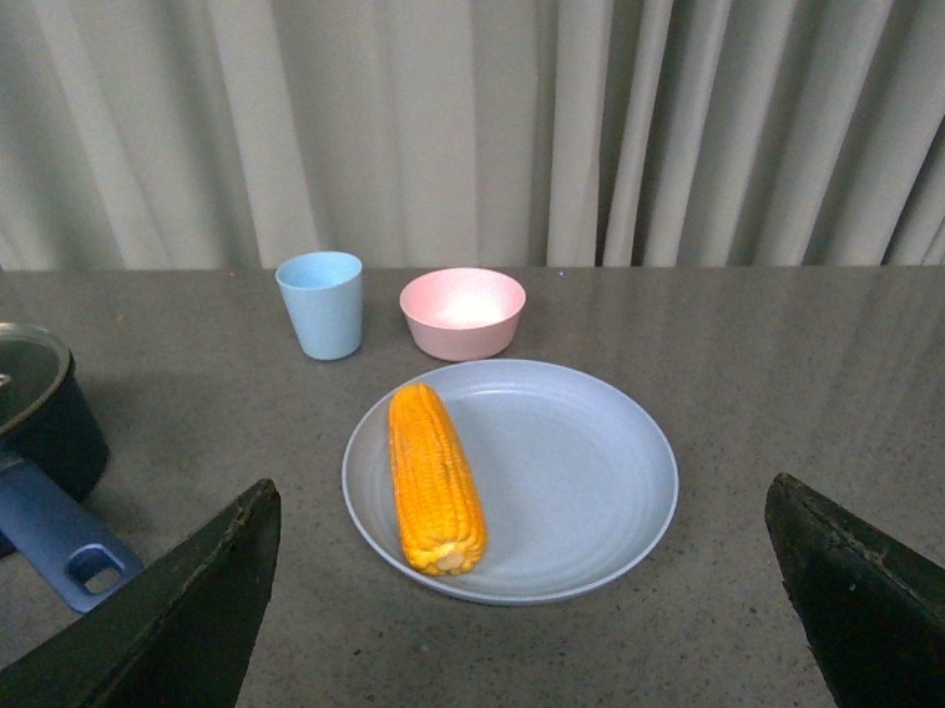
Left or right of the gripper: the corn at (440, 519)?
left

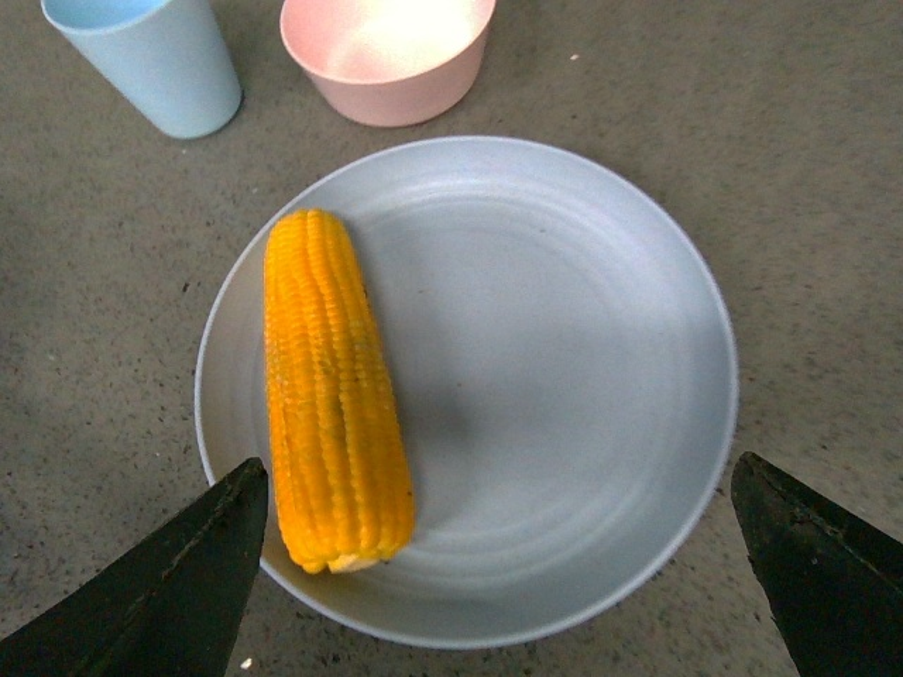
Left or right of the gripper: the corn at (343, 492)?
left

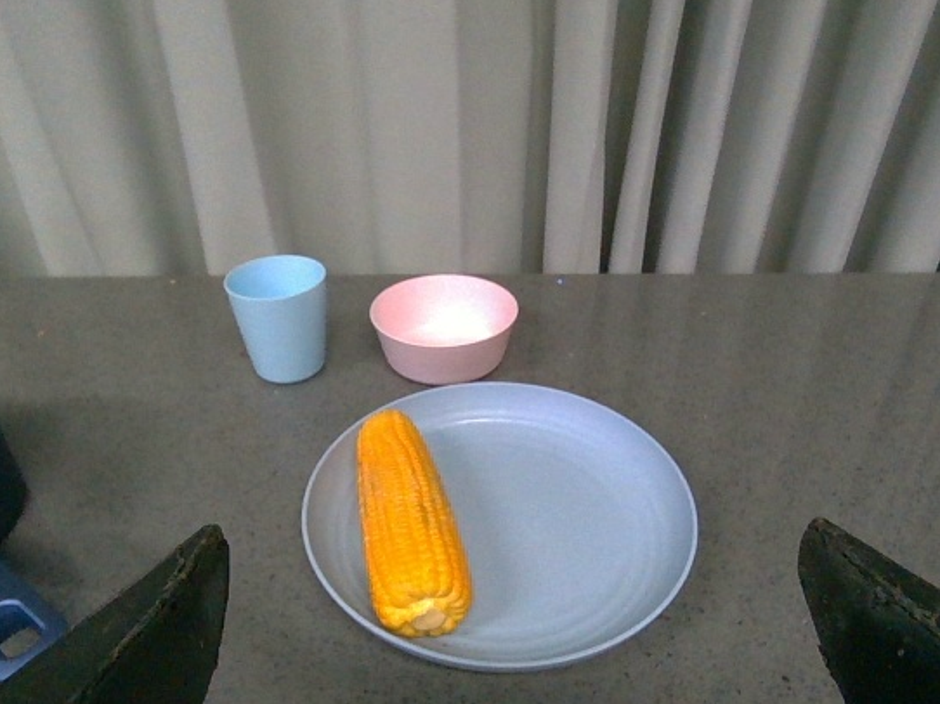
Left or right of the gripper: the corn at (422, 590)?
left

